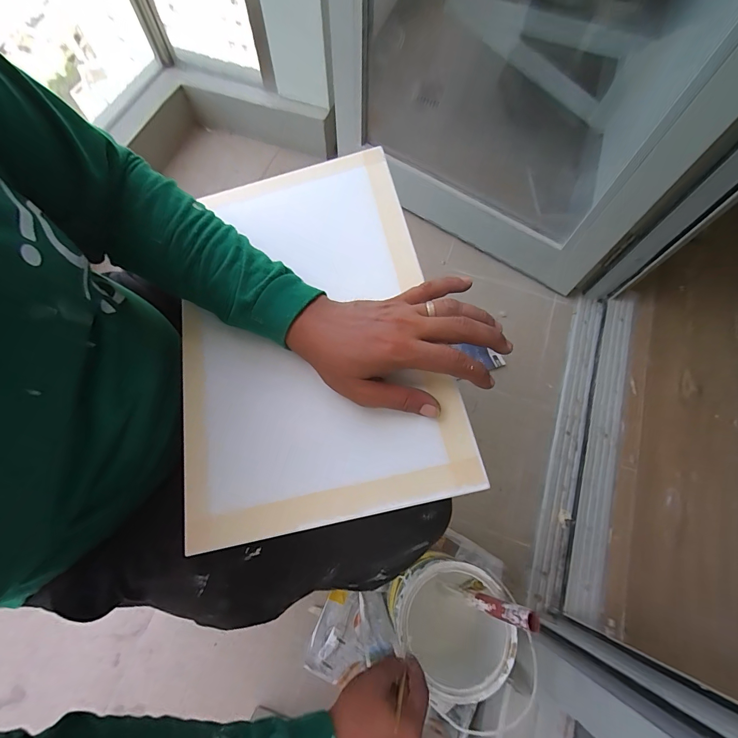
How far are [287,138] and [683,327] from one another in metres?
1.19

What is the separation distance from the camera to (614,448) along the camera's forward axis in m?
0.77

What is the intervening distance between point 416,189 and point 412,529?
35.88 inches

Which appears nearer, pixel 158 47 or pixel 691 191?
pixel 691 191

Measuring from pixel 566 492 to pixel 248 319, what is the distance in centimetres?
75.5

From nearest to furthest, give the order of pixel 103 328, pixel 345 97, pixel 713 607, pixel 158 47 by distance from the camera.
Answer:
pixel 103 328 → pixel 713 607 → pixel 345 97 → pixel 158 47

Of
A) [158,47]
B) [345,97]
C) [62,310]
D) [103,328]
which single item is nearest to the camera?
[62,310]

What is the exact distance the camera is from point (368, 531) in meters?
0.32

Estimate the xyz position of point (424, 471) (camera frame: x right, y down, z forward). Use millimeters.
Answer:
(46, 86, 305)

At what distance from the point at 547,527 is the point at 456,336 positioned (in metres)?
0.64

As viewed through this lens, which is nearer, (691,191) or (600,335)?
(691,191)

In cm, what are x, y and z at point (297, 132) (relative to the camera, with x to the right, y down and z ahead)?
(-21.4, -70.5, 108.5)

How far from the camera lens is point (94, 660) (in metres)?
0.65

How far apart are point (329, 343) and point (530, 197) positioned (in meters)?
1.06

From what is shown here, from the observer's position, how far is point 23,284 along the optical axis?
0.22 metres

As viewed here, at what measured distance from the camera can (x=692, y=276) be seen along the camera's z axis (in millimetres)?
904

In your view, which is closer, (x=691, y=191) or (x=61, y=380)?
(x=61, y=380)

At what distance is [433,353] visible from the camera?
28.9 cm

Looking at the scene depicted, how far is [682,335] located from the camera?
85.5 cm

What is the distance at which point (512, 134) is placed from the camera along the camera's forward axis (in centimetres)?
112.6

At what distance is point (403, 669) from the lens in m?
0.42

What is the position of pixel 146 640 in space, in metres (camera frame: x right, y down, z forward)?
(-0.410, 0.502, 0.671)

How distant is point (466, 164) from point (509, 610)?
1.24 m
